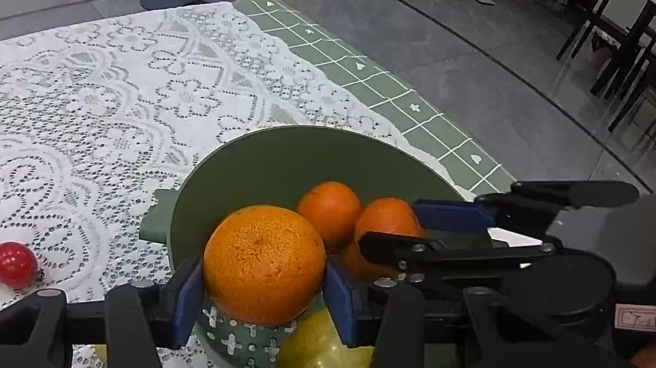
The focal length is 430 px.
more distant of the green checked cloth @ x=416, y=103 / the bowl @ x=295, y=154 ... the green checked cloth
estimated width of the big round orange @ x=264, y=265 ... 4.1 cm
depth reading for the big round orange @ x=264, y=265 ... 13.5 cm
